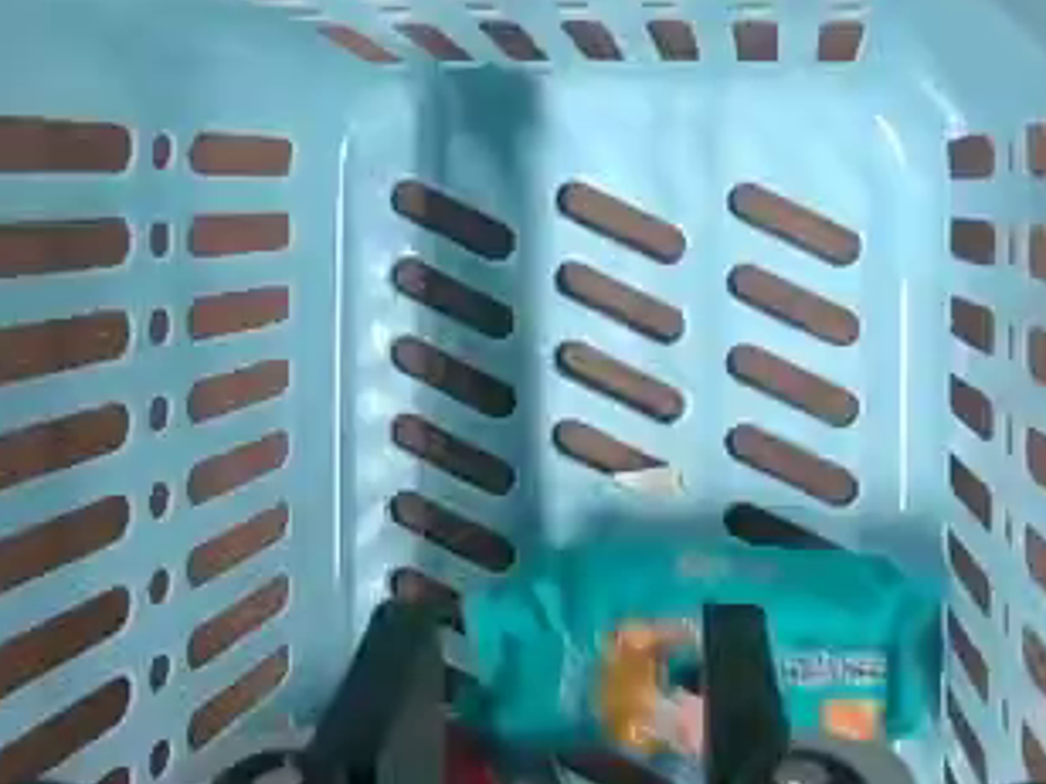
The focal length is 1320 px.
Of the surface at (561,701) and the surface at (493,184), the surface at (561,701) is higher.
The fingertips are 0.211 m off the work surface.
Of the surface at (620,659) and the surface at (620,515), the surface at (620,515) is lower.
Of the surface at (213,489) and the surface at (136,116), the surface at (213,489) is lower.
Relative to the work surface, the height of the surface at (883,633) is 0.034 m.
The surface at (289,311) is 0.024 m above the work surface.
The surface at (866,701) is 0.036 m above the work surface.
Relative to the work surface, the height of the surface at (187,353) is 0.072 m.
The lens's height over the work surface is 0.365 m.
